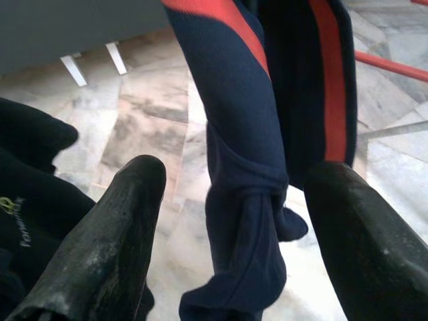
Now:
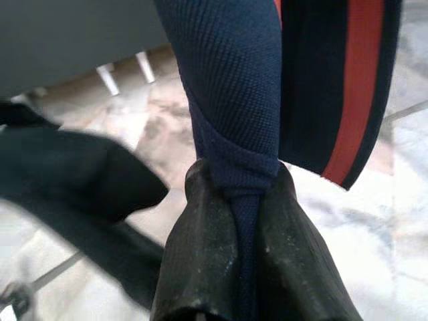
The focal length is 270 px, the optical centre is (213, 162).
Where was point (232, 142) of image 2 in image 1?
moved
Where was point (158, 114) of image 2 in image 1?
[129, 112]
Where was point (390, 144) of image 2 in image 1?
[365, 161]
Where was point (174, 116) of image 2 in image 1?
[146, 116]
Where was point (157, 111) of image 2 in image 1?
[128, 108]
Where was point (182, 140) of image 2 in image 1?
[155, 143]
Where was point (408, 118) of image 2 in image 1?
[383, 134]
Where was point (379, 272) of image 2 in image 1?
hidden
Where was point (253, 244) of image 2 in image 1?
on the gripper
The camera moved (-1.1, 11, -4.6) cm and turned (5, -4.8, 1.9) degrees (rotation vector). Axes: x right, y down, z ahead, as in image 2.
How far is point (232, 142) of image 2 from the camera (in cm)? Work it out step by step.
Match in image 1: it moved, so can't triangulate
Estimated depth ≈ 6.4 cm
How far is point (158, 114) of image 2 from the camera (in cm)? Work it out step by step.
Match in image 1: (129, 112)
Lens distortion: small
With the camera's turn undone = (129, 112) rotated by (-5, 4.8, -1.9) degrees = (153, 139)
Parallax in y = 139 - 114 = 25 px
Pixels from centre = 139 - 162 = -23 px
Depth = (focal length * move down - pixels from centre * move ahead) / parallax = (270 * 11 - (-23) * (-4.6)) / 25 = (2970 - 105.8) / 25 = 2864.2 / 25 = 114.6 cm
